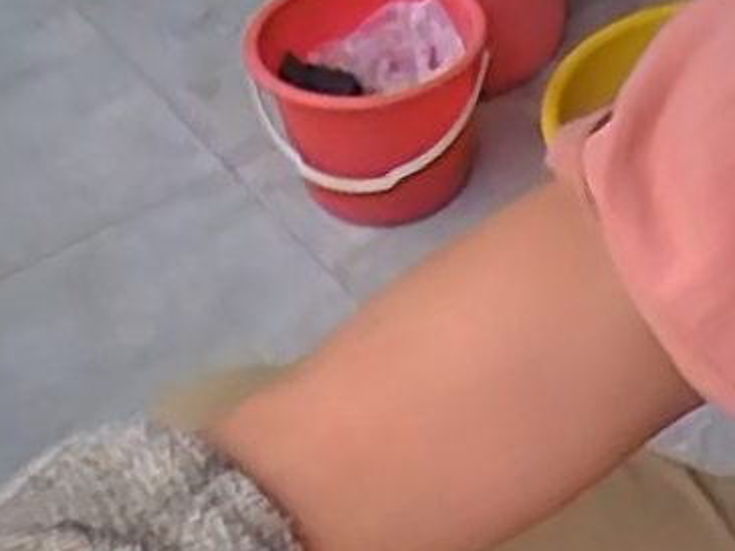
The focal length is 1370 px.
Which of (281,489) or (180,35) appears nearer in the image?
(281,489)

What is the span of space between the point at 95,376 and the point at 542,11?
640mm

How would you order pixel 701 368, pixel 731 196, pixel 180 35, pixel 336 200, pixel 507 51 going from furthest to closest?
pixel 180 35 → pixel 507 51 → pixel 336 200 → pixel 701 368 → pixel 731 196

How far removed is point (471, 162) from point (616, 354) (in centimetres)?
109.1

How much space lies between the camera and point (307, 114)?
1.286 metres

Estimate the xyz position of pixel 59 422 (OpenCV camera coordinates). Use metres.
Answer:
(-0.283, 0.136, 1.325)

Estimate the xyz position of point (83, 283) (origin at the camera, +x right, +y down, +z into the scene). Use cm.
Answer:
(-28.3, 0.8, 143.6)

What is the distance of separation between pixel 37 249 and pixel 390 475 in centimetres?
115.8

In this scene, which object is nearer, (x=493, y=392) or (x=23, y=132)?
(x=493, y=392)

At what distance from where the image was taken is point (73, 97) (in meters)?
1.647

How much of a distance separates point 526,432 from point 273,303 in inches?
39.19

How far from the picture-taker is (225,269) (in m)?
1.393

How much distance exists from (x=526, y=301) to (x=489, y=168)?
111.4 cm

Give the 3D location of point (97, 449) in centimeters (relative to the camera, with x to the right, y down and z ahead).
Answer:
(-6.6, 4.3, 35.4)

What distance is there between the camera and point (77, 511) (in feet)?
1.100

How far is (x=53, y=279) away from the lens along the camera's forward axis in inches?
56.91

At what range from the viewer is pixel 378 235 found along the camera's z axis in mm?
1403

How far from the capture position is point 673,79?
0.390 meters

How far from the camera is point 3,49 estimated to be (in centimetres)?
164.8

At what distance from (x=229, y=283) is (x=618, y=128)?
3.329 feet

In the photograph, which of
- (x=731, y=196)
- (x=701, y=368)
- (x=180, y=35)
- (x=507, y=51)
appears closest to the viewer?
(x=731, y=196)

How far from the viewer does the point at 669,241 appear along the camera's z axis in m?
0.360

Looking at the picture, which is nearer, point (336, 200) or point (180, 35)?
point (336, 200)
